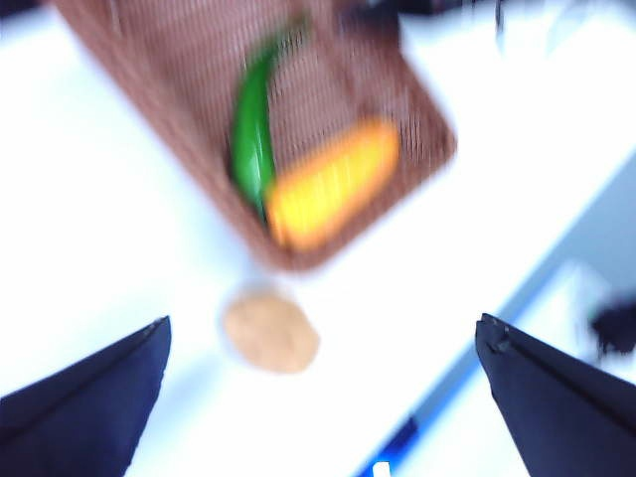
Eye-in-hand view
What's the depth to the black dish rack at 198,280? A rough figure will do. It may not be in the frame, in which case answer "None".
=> None
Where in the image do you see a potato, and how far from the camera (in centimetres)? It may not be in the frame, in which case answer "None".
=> 271,334, 39 centimetres
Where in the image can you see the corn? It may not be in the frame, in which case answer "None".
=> 334,184
